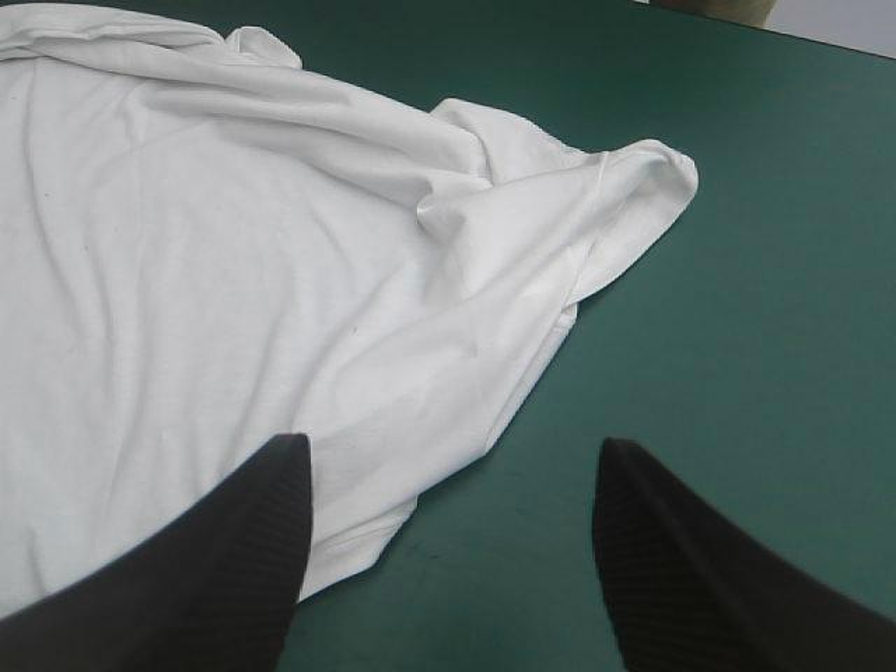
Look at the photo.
Counting only the direction the gripper points, the T-shirt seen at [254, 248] is ahead of the jaw tips by 38 centimeters.
To grasp the T-shirt, the jaws have to slide left.
